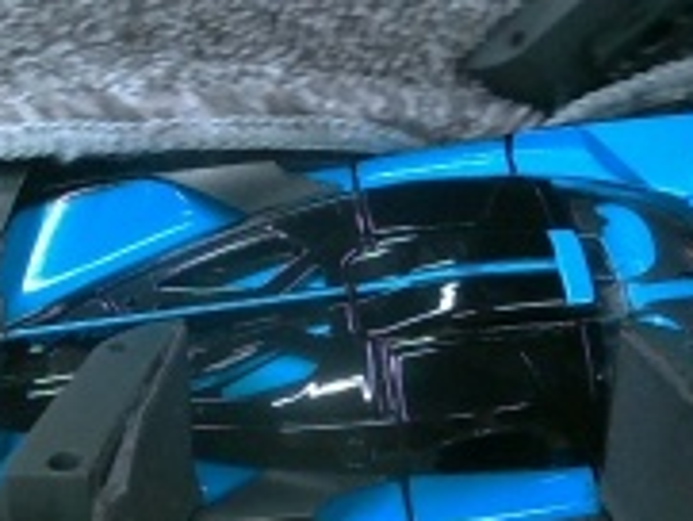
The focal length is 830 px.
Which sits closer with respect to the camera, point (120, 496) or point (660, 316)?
point (120, 496)

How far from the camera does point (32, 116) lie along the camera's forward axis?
110 mm

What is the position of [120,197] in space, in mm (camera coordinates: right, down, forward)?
(-29, -8, 108)

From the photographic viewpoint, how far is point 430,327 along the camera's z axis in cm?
9.5

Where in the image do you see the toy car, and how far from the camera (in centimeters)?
[430, 335], 9.5 centimeters

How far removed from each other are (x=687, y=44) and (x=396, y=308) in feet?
0.240

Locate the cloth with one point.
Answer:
[277, 5]

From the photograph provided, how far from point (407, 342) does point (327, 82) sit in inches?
1.84

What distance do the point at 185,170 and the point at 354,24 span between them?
0.123 ft

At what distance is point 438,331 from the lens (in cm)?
9.5

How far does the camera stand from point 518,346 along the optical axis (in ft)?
0.313

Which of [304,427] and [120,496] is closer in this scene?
[120,496]

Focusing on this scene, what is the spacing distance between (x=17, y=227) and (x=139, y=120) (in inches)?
0.84

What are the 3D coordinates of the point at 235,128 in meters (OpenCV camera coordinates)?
(-0.015, -0.018, 0.114)

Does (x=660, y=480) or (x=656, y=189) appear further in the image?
(x=656, y=189)

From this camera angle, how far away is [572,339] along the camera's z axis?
96mm

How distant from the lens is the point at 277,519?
0.295 ft

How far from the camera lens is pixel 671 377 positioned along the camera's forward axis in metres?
0.080

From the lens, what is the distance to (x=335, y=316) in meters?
0.096
